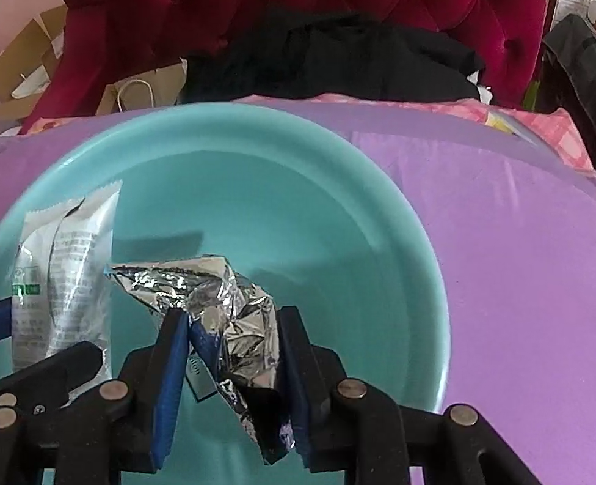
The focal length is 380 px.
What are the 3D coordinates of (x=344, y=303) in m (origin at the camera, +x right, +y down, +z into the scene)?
(0.029, 0.037, 0.227)

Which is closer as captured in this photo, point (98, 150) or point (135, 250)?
point (98, 150)

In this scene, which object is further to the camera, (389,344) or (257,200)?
(257,200)

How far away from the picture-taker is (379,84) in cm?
63.3

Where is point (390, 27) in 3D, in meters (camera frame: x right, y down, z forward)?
(0.207, -0.432, 0.667)

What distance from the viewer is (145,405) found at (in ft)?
0.242

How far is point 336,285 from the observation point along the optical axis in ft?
0.753

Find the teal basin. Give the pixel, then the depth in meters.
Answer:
(362,238), 0.198 meters

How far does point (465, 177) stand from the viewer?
288 millimetres

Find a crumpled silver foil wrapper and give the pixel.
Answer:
(228, 305)

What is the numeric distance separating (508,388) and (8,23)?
1.604 metres

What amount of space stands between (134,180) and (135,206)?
0.067 feet

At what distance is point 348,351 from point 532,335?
13.7cm

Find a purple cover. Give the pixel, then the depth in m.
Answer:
(545, 287), 0.237 m

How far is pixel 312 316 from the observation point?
24.5 centimetres

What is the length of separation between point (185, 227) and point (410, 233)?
16.5 centimetres

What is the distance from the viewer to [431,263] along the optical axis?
16.2 cm

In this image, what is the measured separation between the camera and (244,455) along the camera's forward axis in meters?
0.209

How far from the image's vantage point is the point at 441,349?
0.145 m

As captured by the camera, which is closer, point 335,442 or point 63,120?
point 335,442
